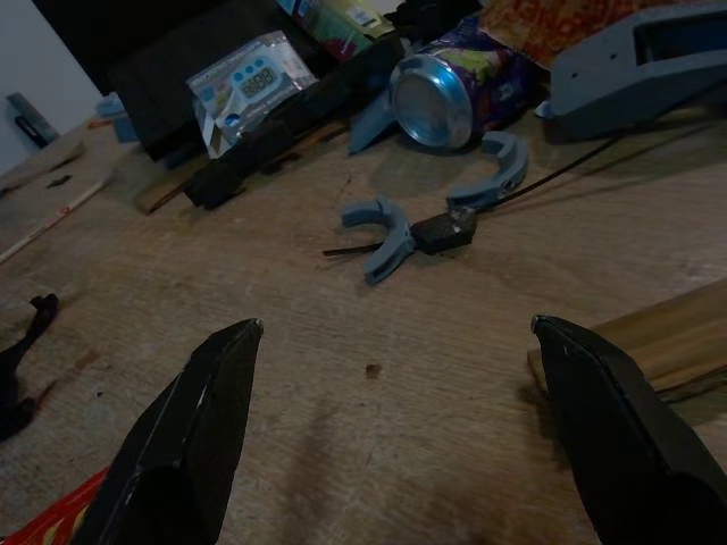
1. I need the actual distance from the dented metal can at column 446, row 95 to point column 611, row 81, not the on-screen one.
About 8.0 cm
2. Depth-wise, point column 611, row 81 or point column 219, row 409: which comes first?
Point column 219, row 409
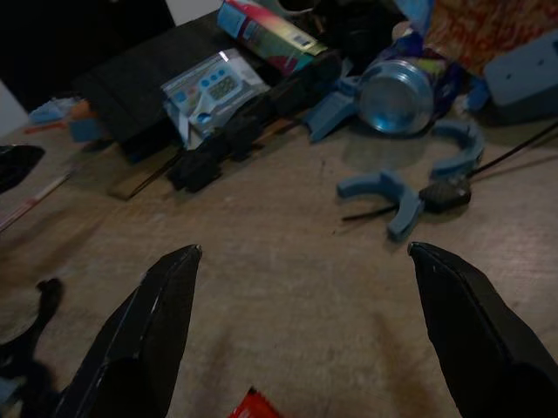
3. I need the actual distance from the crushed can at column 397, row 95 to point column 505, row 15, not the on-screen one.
About 10.2 cm
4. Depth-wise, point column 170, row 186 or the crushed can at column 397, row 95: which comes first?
The crushed can at column 397, row 95
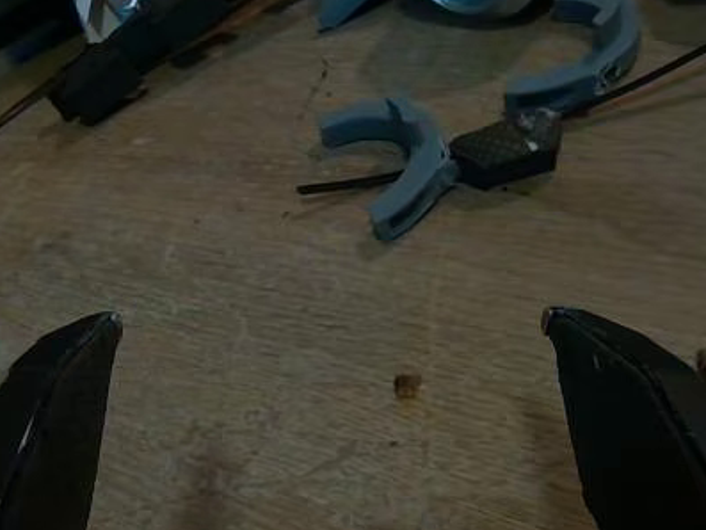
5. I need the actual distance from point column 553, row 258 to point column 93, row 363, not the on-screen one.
About 12.0 cm
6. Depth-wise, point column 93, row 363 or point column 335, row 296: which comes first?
Point column 93, row 363
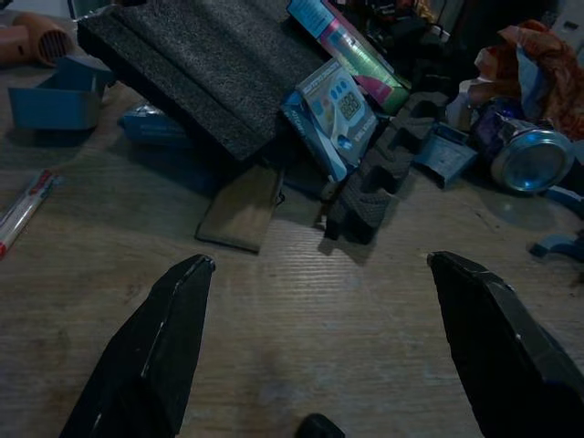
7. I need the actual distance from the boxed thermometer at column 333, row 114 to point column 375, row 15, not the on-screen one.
About 19.4 cm
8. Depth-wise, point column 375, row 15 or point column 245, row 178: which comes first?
Point column 245, row 178
